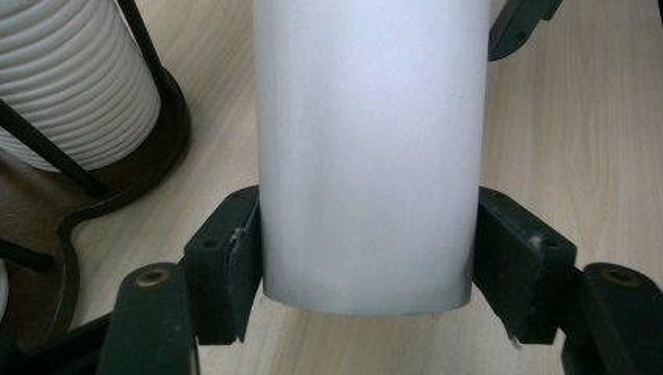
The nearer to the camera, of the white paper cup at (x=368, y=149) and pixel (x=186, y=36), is the white paper cup at (x=368, y=149).
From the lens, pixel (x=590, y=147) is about 0.223 meters away.
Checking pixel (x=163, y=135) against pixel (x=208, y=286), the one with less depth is pixel (x=208, y=286).
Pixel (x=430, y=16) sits 0.062 meters from the camera.
